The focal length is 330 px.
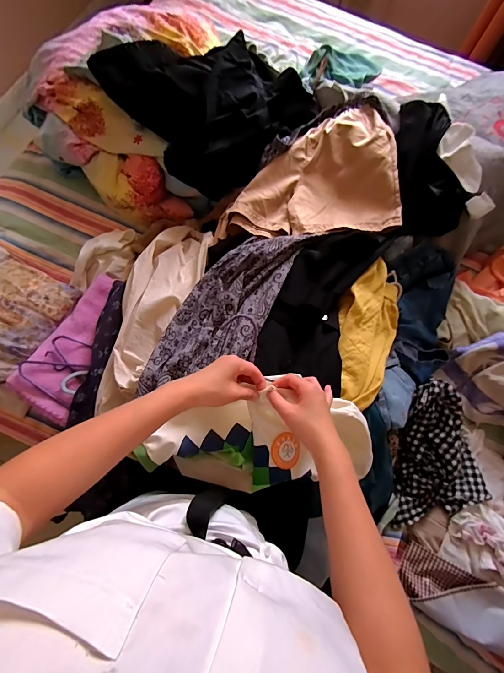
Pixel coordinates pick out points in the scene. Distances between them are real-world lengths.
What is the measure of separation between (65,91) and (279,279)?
73.6 cm

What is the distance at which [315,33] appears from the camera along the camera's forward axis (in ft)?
3.960

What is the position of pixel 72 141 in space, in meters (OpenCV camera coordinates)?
(-0.456, -0.494, 0.844)

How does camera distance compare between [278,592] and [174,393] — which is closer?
[278,592]

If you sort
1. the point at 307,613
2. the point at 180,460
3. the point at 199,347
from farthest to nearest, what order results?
the point at 199,347
the point at 180,460
the point at 307,613

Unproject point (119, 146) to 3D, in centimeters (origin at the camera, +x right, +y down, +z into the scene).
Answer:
(-33.4, -47.8, 83.9)

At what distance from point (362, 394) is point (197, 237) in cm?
54.0

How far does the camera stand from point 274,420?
0.507m

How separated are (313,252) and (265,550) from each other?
20.73 inches

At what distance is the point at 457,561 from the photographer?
2.346 feet

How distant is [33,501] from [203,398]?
20.3 centimetres

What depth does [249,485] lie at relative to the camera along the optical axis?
559mm

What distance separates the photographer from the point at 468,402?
0.822 metres

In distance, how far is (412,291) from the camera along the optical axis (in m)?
0.727

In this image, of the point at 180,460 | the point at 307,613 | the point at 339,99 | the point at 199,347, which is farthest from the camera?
the point at 339,99

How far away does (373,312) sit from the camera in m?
0.669

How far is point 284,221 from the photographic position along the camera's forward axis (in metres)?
0.772

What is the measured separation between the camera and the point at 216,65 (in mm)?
714

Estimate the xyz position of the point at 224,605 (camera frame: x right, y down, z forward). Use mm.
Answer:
(-17, 164, 203)

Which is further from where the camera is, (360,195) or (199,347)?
(360,195)

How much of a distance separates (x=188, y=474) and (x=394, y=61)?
4.858 feet

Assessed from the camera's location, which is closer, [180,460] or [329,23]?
[180,460]

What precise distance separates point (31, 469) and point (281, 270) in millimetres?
532
